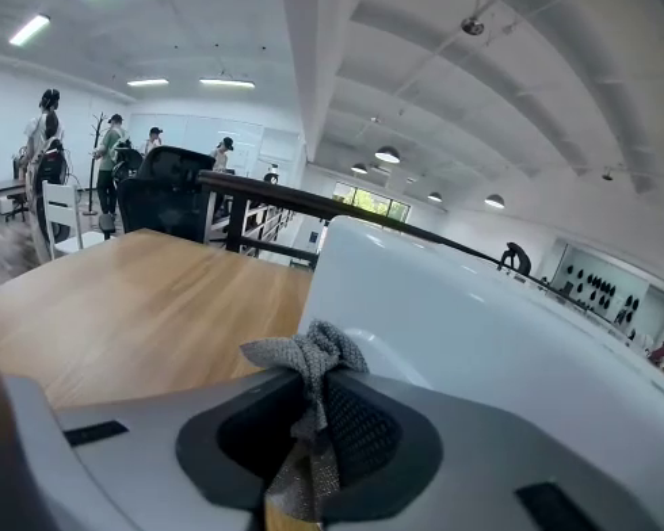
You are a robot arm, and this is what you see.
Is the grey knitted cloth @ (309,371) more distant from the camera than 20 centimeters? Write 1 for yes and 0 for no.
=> 0
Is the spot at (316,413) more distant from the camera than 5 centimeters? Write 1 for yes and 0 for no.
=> 1
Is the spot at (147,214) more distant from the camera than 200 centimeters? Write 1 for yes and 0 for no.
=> 0
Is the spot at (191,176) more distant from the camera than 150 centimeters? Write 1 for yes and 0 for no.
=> 0
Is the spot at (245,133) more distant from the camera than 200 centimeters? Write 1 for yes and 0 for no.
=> 1
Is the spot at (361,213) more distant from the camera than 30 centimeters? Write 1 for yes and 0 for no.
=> 1
